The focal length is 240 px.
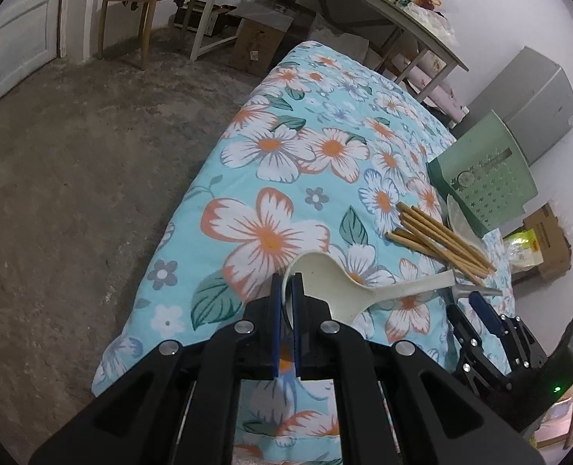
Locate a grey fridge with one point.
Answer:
(537,98)

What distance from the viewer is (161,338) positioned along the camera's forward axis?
0.320 feet

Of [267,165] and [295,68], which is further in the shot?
[295,68]

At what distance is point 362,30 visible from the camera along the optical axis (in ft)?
4.167

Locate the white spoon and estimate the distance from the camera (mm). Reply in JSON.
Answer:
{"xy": [337, 282], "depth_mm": 141}

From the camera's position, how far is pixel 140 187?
1.988 feet

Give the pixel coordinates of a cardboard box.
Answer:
(549, 239)

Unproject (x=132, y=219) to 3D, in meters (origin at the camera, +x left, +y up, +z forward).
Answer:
(0.420, 0.032, 0.564)

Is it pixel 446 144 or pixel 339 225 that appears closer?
pixel 339 225

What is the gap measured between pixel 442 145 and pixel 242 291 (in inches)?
17.25

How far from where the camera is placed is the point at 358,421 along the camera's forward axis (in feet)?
0.136

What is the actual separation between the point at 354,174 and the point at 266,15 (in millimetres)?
1197

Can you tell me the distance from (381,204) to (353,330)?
0.145 metres

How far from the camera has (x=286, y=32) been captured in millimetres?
908

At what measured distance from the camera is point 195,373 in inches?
2.56

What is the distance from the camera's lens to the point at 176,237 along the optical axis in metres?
0.126

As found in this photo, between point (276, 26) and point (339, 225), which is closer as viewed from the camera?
point (339, 225)

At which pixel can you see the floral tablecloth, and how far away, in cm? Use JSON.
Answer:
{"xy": [270, 192], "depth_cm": 15.7}

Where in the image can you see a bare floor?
(70,168)

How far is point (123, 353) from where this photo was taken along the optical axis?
87 mm

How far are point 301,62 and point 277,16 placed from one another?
95.4 cm

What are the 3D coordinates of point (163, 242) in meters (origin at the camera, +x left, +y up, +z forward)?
(0.071, -0.006, 0.126)
